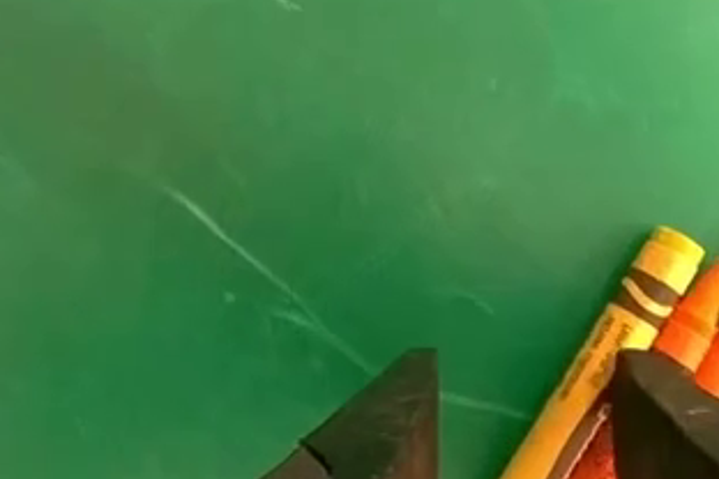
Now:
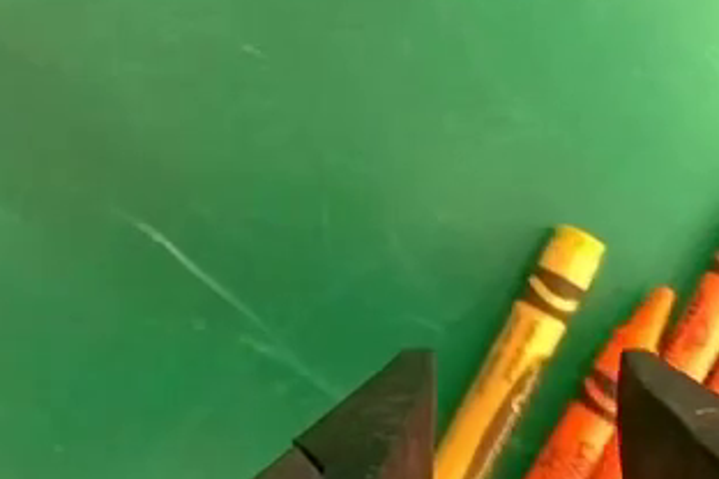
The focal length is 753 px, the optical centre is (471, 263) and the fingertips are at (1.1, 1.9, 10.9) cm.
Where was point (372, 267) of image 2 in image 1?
[412, 236]
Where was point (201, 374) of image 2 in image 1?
[232, 350]
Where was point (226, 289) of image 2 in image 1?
[258, 259]
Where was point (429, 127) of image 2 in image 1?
[473, 88]
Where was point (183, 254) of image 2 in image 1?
[215, 223]
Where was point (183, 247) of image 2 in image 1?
[215, 216]
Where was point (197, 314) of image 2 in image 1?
[227, 287]
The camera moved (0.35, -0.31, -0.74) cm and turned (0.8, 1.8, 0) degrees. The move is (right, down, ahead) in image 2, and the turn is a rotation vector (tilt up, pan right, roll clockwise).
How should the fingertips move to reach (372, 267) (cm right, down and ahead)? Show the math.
Match in image 1: (412, 236)
Lens distortion: small
Without the rotation = (412, 236) rotated by (-0.8, -1.8, 0) degrees = (388, 246)
Disparity in y = 246 - 267 = -21 px
Pixels from centre = 246 - 263 = -17 px
Depth = (focal length × move down - pixels from centre × move ahead) / disparity = (753 × (-0.31) - (-17) × (-0.74)) / (-21) = (-233.43 - 12.58) / (-21) = -246.01 / (-21) = 11.7 cm
Right of the camera = (x - centre x) × depth / focal length = (372 - 471) × 11.7 / 753 = -1.5 cm
Down from the camera = (y - centre y) × depth / focal length = (267 - 263) × 11.7 / 753 = 0.1 cm
Offset = (right, down, depth) - fingertips = (-1.5, 0.1, 11.7) - (1.1, 1.9, 10.9) = (-2.6, -1.8, 0.8) cm
Between the fingers? maybe
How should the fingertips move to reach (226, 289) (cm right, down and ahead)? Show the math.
Match in image 1: (258, 259)
Lens distortion: small
Without the rotation = (258, 259) rotated by (-0.8, -1.8, 0) degrees = (232, 270)
Disparity in y = 270 - 289 = -19 px
Pixels from centre = 270 - 263 = 7 px
Depth = (focal length × move down - pixels from centre × move ahead) / disparity = (753 × (-0.31) - 7 × (-0.74)) / (-19) = (-233.43 - (-5.18)) / (-19) = -228.25 / (-19) = 12.0 cm
Right of the camera = (x - centre x) × depth / focal length = (226 - 471) × 12.0 / 753 = -3.9 cm
Down from the camera = (y - centre y) × depth / focal length = (289 - 263) × 12.0 / 753 = 0.4 cm
Offset = (right, down, depth) - fingertips = (-3.9, 0.4, 12.0) - (1.1, 1.9, 10.9) = (-5.0, -1.5, 1.1) cm
Between the fingers? no
